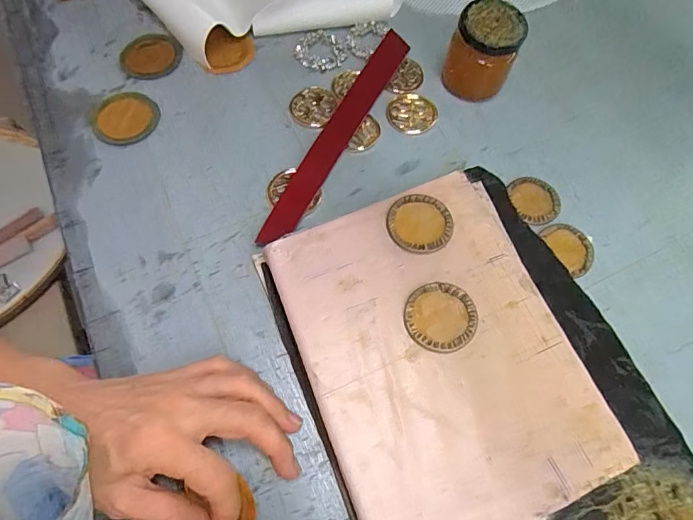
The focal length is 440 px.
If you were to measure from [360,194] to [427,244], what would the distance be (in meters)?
0.09

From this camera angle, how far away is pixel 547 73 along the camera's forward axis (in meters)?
0.45

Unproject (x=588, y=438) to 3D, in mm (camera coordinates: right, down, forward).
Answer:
(146, 108, 266)

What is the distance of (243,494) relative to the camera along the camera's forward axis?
28.2 centimetres

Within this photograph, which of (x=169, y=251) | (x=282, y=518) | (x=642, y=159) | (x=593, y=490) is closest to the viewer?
(x=593, y=490)

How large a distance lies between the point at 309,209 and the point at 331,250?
2.77 inches

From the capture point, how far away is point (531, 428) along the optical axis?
0.877ft

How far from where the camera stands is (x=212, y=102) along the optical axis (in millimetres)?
416

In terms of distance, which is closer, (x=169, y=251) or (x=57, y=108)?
(x=169, y=251)

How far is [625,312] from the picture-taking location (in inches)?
13.63

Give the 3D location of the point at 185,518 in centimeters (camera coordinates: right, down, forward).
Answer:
(-9.5, 15.3, 26.0)

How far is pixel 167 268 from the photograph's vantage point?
13.69 inches

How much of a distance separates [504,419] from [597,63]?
398mm

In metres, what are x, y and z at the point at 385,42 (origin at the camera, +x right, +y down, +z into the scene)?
(0.039, -0.221, 0.445)

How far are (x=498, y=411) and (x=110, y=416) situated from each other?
0.23 meters

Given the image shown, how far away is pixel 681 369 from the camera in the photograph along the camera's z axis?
33.2cm

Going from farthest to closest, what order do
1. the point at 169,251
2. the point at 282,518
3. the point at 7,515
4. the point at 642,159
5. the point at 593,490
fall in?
the point at 642,159 > the point at 169,251 > the point at 282,518 > the point at 593,490 > the point at 7,515

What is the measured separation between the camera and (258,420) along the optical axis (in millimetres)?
269

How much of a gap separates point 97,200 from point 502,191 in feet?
1.10

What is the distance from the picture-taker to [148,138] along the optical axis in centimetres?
39.9

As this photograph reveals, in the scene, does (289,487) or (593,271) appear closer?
(289,487)

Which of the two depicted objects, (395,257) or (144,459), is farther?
(395,257)

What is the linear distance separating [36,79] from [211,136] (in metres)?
0.19
